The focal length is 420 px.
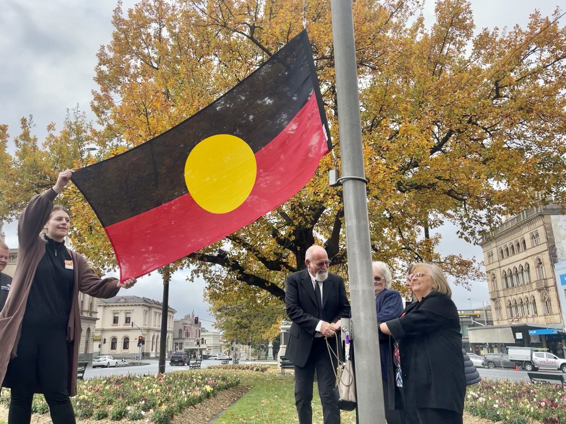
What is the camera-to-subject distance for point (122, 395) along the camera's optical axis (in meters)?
6.91

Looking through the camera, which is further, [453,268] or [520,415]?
[453,268]

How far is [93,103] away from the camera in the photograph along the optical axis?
19.8 metres

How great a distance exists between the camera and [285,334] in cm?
2938

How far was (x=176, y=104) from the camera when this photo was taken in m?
13.9

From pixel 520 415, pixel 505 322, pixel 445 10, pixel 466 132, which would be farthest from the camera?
pixel 505 322

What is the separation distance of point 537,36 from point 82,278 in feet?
50.6

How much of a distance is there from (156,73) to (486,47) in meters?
12.3

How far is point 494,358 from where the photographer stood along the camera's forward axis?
131 feet

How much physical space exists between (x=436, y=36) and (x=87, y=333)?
66283 mm

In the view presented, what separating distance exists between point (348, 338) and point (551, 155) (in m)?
12.8

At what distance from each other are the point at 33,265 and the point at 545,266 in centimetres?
6286

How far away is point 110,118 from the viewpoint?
15383mm

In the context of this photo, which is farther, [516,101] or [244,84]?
[516,101]

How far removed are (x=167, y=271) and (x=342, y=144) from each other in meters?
12.6

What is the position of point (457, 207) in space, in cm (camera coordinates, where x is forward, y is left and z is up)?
(1397, -576, 15)

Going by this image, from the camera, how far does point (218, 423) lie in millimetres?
6324

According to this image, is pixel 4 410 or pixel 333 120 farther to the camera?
pixel 333 120

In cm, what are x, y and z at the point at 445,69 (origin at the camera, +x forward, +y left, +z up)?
(1543, -594, 519)

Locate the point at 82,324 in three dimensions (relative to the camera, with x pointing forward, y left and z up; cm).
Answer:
(6706, 3175, -1795)

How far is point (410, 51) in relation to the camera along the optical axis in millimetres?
13281

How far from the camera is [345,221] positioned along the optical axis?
9.86 feet

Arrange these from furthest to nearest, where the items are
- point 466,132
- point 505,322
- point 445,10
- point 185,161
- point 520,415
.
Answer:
point 505,322, point 445,10, point 466,132, point 520,415, point 185,161
